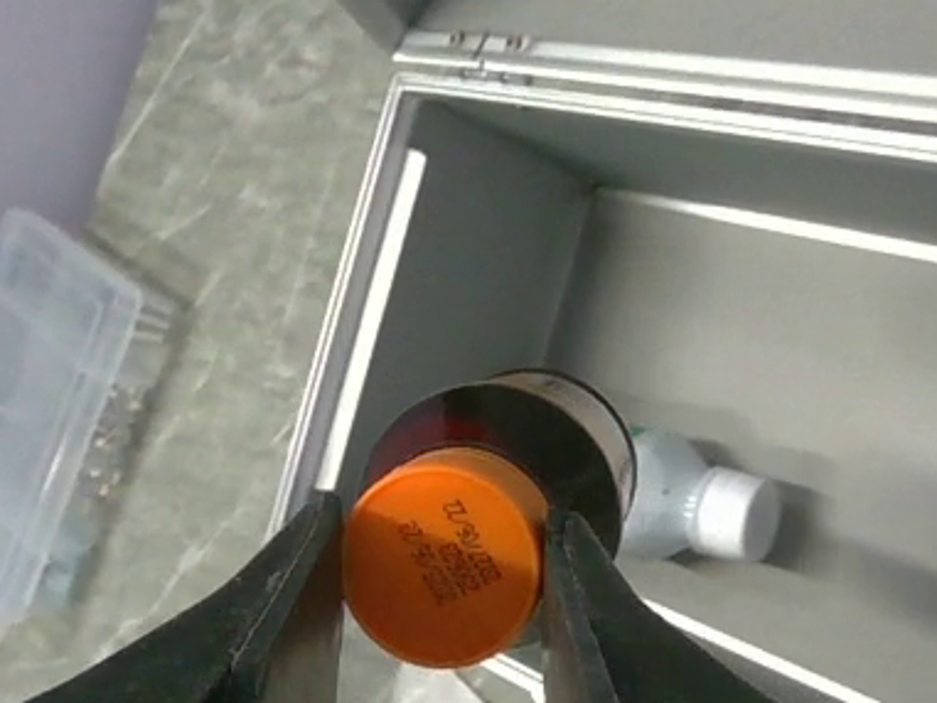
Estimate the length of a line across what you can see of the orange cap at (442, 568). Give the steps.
Physical span ≈ 3.0 cm
Edges: (434, 667), (452, 449)
Apparent span = √((452 − 434)² + (667 − 449)²) = 219 px
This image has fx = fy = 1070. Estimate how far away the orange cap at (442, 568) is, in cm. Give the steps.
Distance = focal length × physical span / apparent span = 1070 × 3.0 / 219 = 14.7 cm
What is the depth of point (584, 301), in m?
0.423
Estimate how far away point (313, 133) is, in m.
0.530
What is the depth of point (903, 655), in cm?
34.1
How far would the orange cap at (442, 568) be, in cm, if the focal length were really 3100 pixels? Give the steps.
Distance = focal length × physical span / apparent span = 3100 × 3.0 / 219 = 42.5 cm
